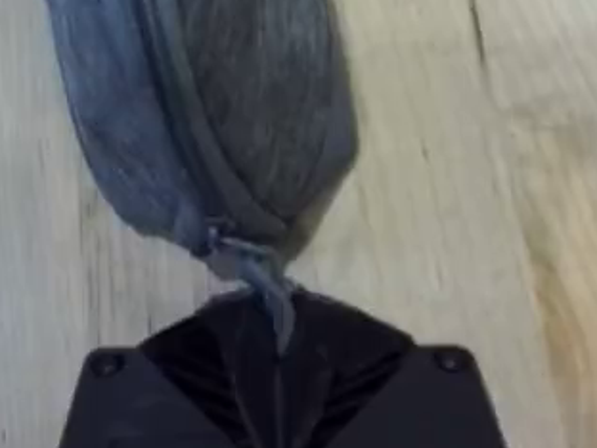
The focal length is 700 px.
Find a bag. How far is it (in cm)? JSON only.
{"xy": [196, 37], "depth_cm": 15.1}
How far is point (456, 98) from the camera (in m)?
0.214
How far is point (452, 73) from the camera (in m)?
0.216
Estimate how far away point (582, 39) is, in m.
0.211
